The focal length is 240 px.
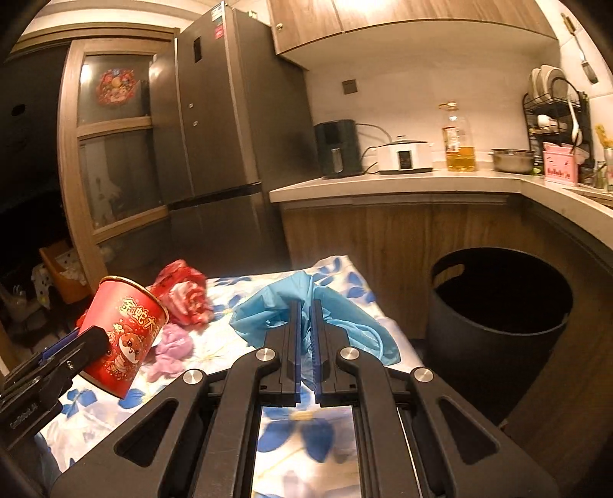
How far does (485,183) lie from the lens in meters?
0.587

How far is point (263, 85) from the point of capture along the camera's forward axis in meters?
0.894

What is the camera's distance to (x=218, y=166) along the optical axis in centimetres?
92.0

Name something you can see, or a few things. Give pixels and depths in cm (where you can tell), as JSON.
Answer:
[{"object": "crumpled blue glove", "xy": [341, 307], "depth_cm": 12.9}, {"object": "black round bin", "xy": [494, 326]}, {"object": "wood-framed glass door", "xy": [111, 153]}, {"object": "curved counter", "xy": [422, 184], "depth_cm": 70.6}, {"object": "dark fridge", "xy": [226, 153], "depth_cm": 87.6}]

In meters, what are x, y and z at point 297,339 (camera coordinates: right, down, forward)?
(-0.003, 0.035, 0.089)

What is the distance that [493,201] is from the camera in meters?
0.605

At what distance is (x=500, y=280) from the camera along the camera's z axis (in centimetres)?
30.4

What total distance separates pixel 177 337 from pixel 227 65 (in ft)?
3.242

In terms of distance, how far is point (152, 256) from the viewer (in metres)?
1.260

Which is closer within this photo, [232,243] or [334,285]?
[334,285]

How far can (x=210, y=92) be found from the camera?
2.602 feet

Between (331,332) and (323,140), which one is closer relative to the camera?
(331,332)

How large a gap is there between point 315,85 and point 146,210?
1320mm

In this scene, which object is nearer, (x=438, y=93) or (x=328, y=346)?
(x=328, y=346)

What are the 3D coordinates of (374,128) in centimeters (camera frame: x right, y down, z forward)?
(39.7, -69.7, 118.0)

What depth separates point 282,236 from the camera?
3.544ft

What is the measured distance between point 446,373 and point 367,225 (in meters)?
0.695

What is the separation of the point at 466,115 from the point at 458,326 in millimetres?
1309
